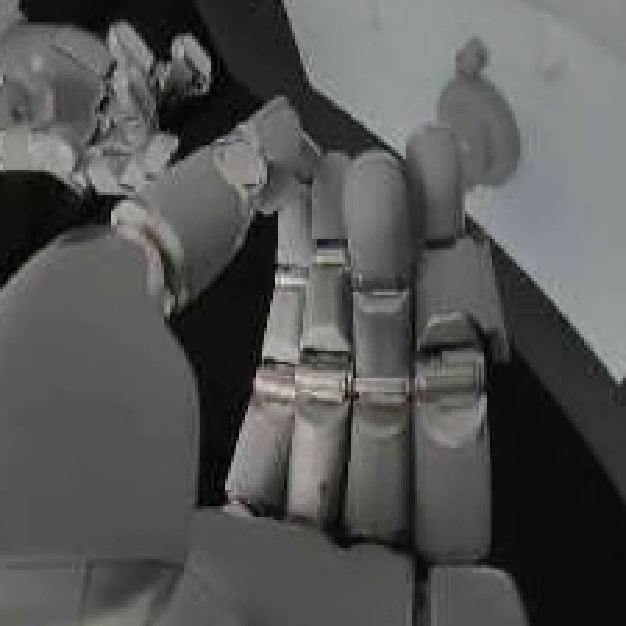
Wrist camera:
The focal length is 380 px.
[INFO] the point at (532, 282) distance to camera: 260 mm
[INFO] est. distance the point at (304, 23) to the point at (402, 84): 127 mm
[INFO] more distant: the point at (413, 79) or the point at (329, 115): the point at (329, 115)
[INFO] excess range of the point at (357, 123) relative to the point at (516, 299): 80 mm
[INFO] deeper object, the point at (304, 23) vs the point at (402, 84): the point at (304, 23)
